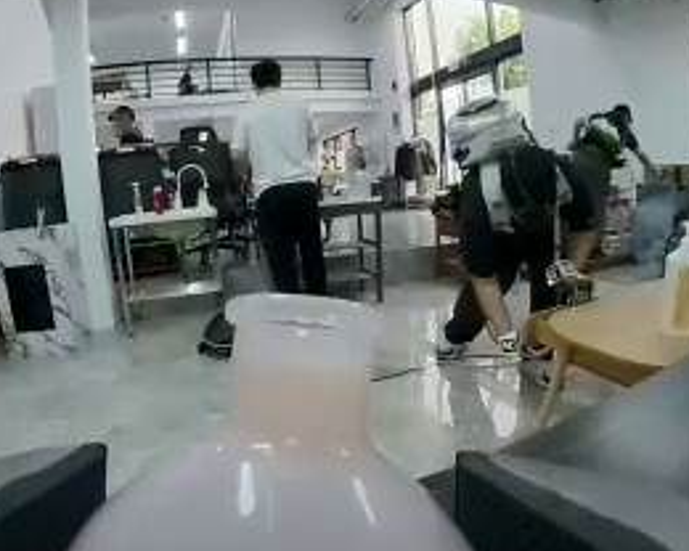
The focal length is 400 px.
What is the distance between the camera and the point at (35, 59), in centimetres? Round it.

~315 cm

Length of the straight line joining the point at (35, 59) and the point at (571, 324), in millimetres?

~5035 mm

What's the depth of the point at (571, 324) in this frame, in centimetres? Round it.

~113 cm

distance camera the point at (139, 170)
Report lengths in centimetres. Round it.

~269 cm

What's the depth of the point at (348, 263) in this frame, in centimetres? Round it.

~325 cm

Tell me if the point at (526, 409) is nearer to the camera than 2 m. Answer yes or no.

yes

